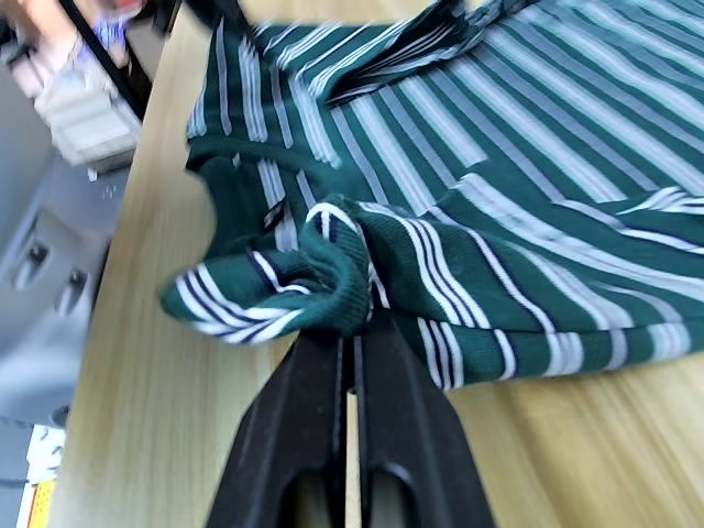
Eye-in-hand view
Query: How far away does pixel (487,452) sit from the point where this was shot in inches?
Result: 4.5 inches
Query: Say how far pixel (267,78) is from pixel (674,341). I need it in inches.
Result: 11.4 inches
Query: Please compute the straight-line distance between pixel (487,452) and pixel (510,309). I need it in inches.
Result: 1.9 inches
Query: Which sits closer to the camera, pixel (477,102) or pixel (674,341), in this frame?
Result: Pixel (674,341)
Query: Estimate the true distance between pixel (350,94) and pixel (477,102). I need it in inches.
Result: 3.5 inches
